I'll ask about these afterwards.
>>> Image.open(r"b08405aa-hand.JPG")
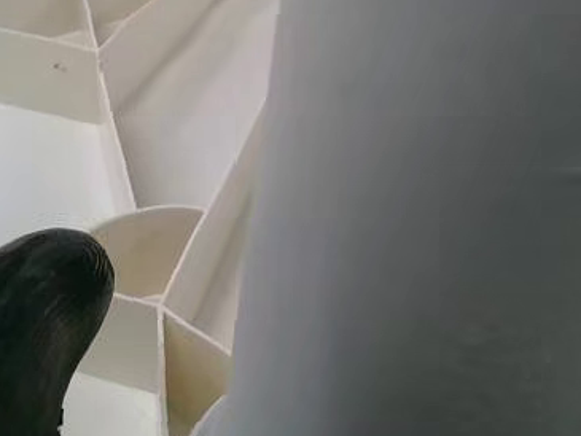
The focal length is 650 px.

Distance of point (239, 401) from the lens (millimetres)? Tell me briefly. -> About 66 mm from the camera.
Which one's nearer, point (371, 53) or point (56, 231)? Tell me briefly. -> Point (371, 53), by the look of it.
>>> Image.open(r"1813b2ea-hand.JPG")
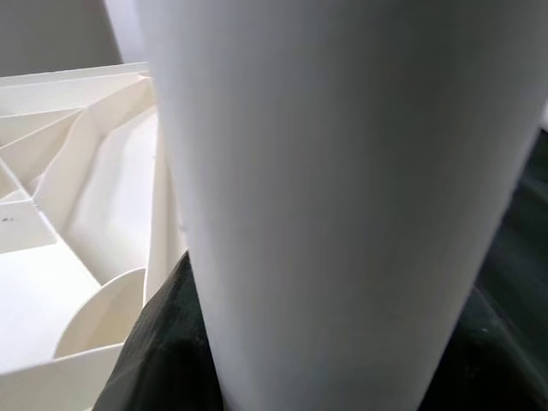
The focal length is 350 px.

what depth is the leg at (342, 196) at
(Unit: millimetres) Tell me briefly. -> It's about 48 mm away.
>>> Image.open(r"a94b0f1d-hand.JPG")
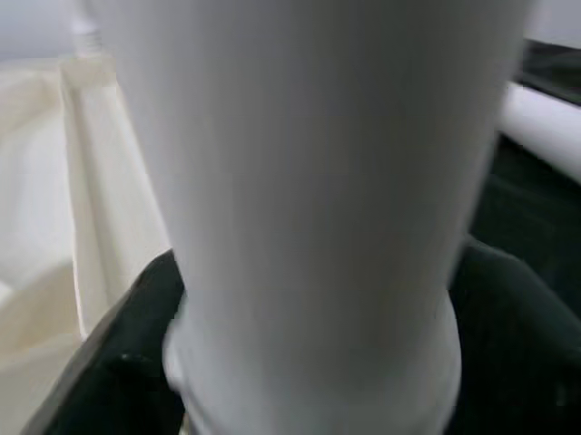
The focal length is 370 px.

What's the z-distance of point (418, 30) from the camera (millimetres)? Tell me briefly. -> About 41 mm.
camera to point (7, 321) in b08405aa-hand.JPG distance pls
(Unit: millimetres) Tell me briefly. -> Its depth is about 67 mm.
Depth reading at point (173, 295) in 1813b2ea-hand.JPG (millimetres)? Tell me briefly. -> About 65 mm.
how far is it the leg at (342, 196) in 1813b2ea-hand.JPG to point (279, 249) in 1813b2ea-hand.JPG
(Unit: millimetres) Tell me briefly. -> About 13 mm apart.
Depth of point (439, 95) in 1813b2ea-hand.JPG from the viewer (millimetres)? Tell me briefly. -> About 43 mm from the camera.
